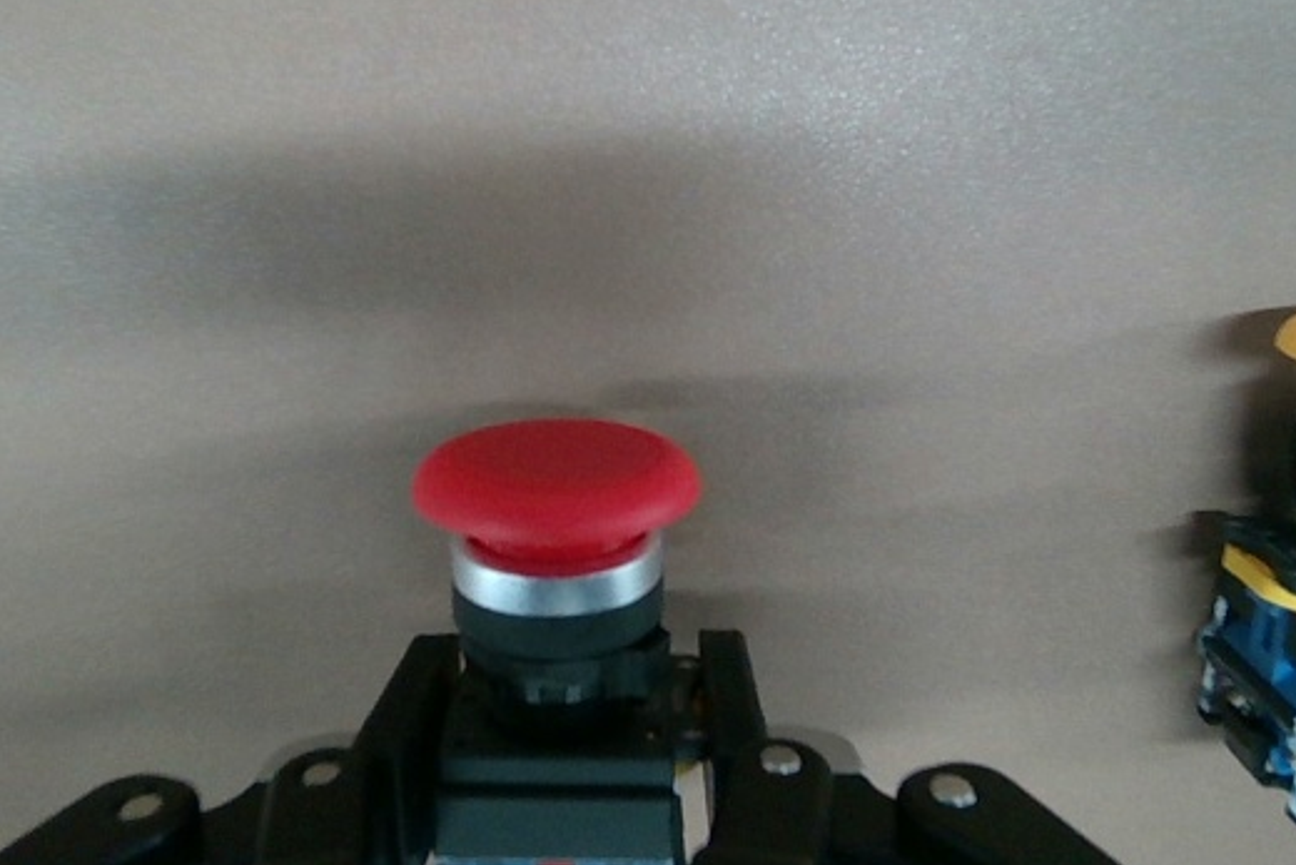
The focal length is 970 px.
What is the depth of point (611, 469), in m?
0.131
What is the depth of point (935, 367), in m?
0.163
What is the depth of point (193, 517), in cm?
17.0
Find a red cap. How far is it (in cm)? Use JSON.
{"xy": [552, 497], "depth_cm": 12.4}
